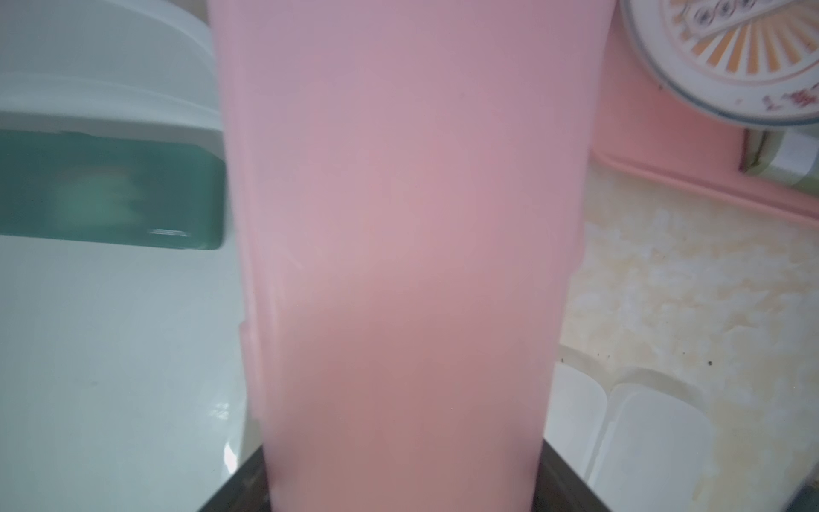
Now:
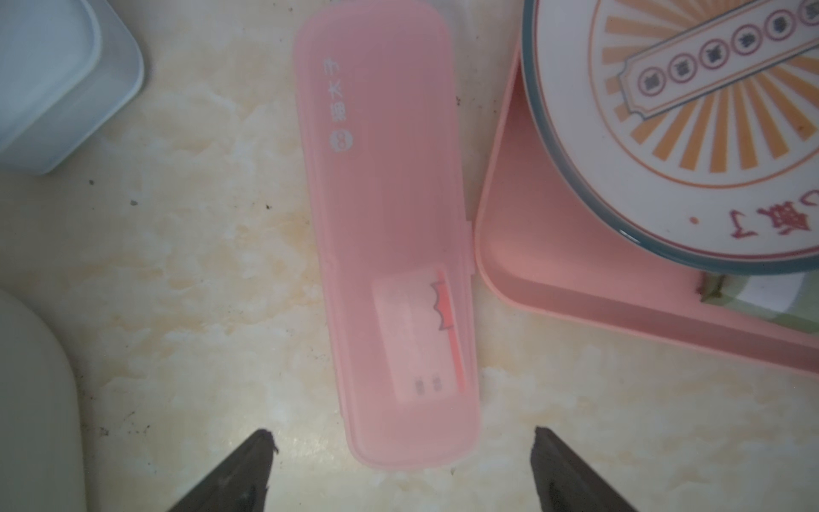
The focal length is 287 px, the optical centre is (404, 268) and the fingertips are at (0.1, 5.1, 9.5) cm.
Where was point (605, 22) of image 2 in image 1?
out of view
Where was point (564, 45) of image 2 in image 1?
out of view
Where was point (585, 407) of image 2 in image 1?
[657, 257]
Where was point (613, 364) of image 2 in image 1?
[678, 224]
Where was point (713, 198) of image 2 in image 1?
[752, 87]
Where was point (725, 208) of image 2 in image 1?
[761, 94]
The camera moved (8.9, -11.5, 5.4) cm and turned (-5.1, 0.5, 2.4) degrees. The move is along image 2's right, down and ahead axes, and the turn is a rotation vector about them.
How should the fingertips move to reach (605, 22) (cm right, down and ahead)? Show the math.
Same point in image 1: out of view, so can't triangulate
Depth ≈ 13.1 cm
Right of the camera ≈ 9.2 cm
Down from the camera ≈ -10.5 cm
From the fingertips = (right, down, depth) - fingertips = (9.2, -10.5, 13.1) - (0.1, 5.1, 9.5) = (9.1, -15.6, 3.6) cm
Between the fingers? no
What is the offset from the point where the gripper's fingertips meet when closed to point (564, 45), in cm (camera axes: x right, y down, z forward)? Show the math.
Same point in image 1: out of view, so can't triangulate
Depth ≈ 13.1 cm
Right of the camera ≈ 7.3 cm
Down from the camera ≈ -9.5 cm
From the fingertips = (right, down, depth) - fingertips = (7.3, -9.5, 13.1) - (0.1, 5.1, 9.5) = (7.2, -14.6, 3.6) cm
Between the fingers? no
